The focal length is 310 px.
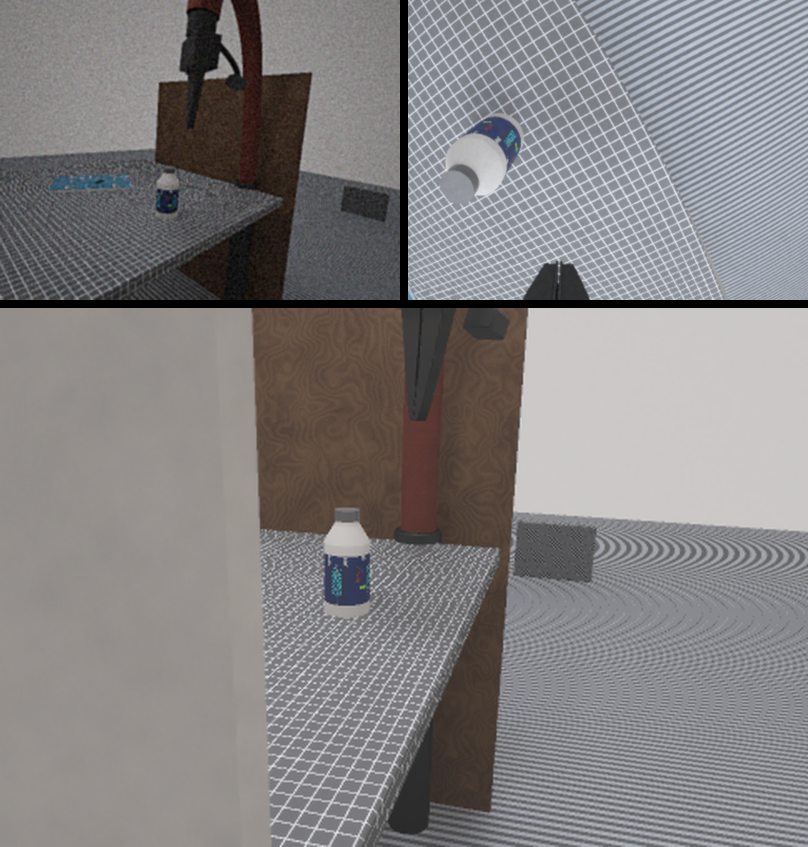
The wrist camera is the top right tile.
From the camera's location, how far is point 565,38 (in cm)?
30.6

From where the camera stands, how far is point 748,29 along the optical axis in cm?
89.6

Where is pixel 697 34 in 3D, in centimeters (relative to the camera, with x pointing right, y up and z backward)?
(28.7, 35.8, -90.0)

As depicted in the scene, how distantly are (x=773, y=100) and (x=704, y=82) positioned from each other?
0.925 ft

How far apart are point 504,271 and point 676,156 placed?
75.2cm

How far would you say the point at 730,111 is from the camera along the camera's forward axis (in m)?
0.99

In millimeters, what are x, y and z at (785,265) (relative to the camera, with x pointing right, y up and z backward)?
(873, -548, -1268)

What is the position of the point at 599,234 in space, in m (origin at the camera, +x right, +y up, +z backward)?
(-0.010, -0.109, -0.392)

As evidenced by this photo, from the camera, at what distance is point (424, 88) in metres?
0.31

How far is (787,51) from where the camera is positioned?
0.92m

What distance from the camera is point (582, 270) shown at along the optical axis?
41.4 cm

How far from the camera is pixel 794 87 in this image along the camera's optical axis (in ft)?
3.18

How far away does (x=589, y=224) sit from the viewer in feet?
1.27

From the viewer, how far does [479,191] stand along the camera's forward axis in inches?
9.64
